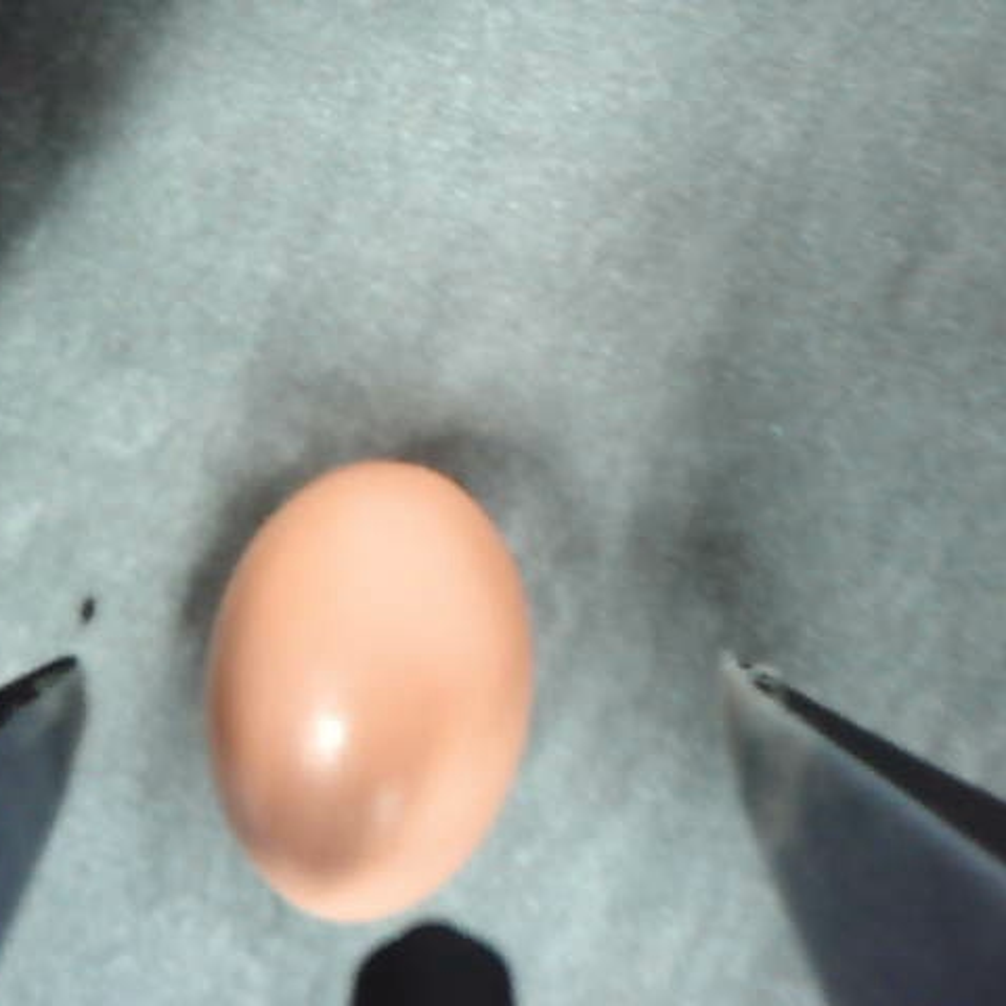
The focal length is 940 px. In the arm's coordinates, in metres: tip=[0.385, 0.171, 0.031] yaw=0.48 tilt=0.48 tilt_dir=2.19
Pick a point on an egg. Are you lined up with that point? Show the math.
Egg: pixel (369, 688)
Spot straight below the gripper: (420, 682)
Error right in the image ~ -0.005 m
Error up in the image ~ 0.001 m
Image right, in the arm's axes = (cos(yaw), sin(yaw)) = (cos(0.48), sin(0.48)) = (0.887, 0.462)
Image up, in the arm's axes = (-sin(yaw), cos(yaw)) = (-0.462, 0.887)
Move = error right * image right + error up * image up = -0.005 * (0.887, 0.462) + 0.001 * (-0.462, 0.887) = (-0.005, -0.001) m
Goal = tip + move = (0.385, 0.171) + (-0.005, -0.001) = (0.380, 0.170) m
Distance to move = sqrt((-0.005)**2 + (-0.001)**2) = 0.005 m
Lined up (within 0.02 m)? 0.005 < 0.02, so yes
